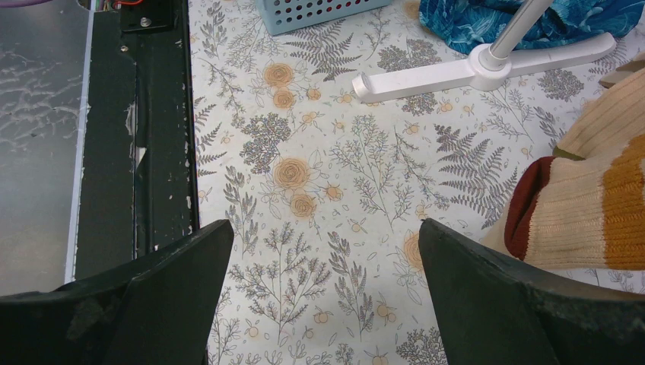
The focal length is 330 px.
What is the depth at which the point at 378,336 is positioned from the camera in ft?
1.059

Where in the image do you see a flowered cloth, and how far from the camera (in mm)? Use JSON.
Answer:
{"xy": [304, 114], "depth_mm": 419}

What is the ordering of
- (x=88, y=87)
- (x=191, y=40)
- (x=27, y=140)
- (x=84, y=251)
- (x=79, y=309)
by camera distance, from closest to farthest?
(x=79, y=309)
(x=84, y=251)
(x=27, y=140)
(x=88, y=87)
(x=191, y=40)

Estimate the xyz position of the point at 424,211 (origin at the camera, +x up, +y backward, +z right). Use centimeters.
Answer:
(-2.8, -37.3, 11.3)

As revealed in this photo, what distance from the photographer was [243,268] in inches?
13.56

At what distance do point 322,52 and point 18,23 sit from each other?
429mm

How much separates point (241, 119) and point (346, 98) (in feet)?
0.450

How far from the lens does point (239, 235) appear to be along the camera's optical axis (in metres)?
0.358

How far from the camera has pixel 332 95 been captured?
431mm

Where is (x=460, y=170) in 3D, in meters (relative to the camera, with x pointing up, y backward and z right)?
(0.019, -0.394, 0.162)

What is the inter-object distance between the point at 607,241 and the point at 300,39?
0.433m

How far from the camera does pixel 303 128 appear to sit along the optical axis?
1.346 feet

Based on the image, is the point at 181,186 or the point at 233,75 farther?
the point at 233,75

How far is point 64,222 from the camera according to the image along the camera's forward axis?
354 millimetres

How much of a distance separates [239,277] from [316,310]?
0.086m

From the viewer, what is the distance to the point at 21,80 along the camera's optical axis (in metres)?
0.423

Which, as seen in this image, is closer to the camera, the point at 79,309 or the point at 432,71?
the point at 79,309

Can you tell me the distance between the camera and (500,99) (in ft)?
1.431
